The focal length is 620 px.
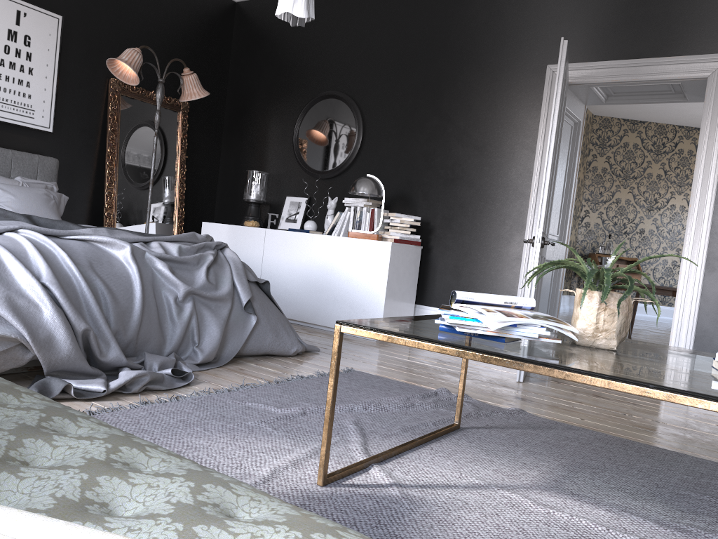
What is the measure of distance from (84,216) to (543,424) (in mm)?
4885

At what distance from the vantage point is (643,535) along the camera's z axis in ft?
6.50

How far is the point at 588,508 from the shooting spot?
7.08 ft

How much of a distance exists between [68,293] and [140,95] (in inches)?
158

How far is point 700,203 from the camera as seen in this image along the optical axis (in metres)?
4.65

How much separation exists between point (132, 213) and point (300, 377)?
11.9 feet

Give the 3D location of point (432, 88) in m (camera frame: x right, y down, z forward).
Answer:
(0.70, -1.84, 5.92)

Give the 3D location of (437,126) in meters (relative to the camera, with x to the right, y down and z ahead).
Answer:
(0.74, -1.47, 5.88)

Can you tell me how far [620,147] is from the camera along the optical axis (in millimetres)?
12273

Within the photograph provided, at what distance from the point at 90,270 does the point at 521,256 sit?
3.55 m

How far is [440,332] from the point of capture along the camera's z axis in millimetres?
2058

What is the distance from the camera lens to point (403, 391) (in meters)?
3.64

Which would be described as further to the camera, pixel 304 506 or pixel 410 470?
pixel 410 470

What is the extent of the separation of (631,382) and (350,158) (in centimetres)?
512

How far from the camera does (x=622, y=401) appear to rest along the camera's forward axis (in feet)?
13.5

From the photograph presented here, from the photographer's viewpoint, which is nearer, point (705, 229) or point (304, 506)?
point (304, 506)

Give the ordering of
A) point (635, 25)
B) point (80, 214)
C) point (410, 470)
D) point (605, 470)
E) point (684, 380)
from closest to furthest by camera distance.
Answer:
point (684, 380) < point (410, 470) < point (605, 470) < point (635, 25) < point (80, 214)

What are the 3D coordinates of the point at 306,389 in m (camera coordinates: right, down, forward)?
(-0.29, 0.59, 3.41)

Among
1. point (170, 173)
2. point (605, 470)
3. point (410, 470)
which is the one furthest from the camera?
point (170, 173)

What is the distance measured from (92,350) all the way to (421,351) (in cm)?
287

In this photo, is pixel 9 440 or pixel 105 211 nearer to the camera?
pixel 9 440

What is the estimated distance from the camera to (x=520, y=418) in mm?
3310

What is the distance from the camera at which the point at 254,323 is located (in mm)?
4039
